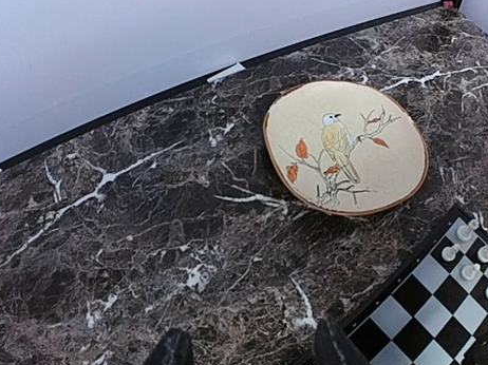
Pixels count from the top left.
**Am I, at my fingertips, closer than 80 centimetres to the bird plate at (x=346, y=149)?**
yep

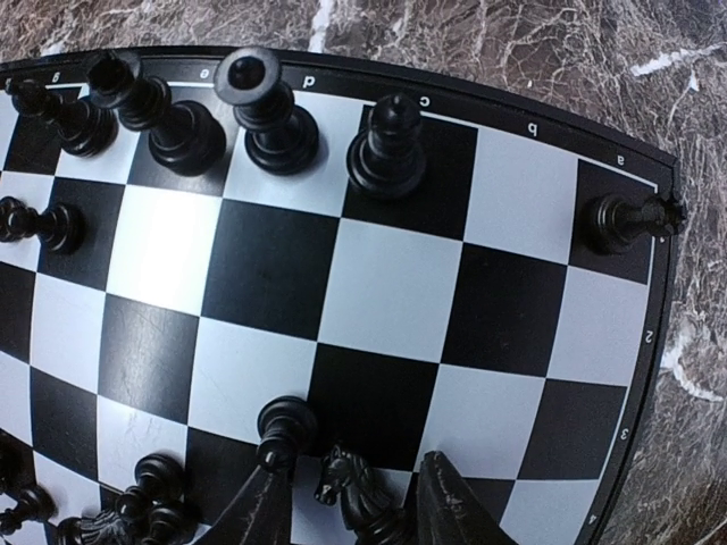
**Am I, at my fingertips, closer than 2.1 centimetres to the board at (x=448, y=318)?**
nope

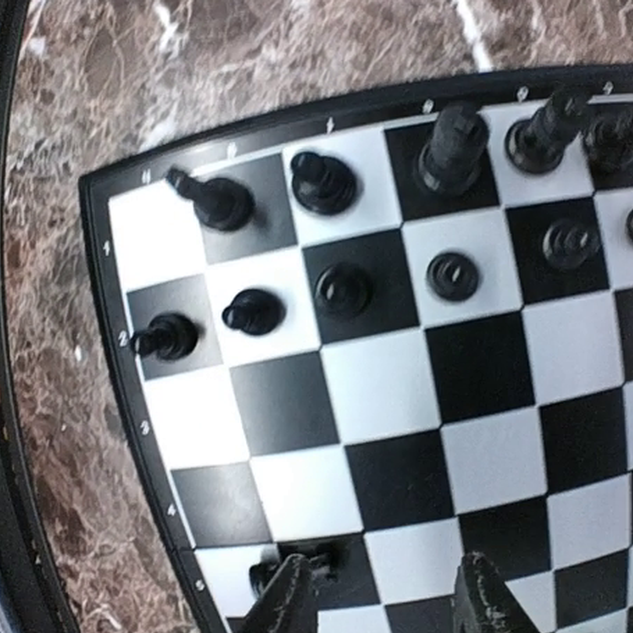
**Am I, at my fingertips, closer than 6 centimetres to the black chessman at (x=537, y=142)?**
nope

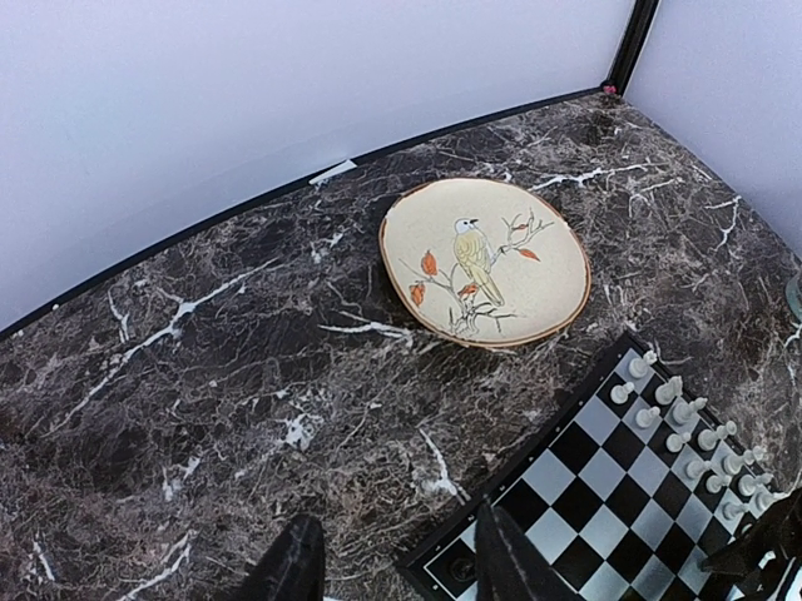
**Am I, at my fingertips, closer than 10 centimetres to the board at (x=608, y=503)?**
nope

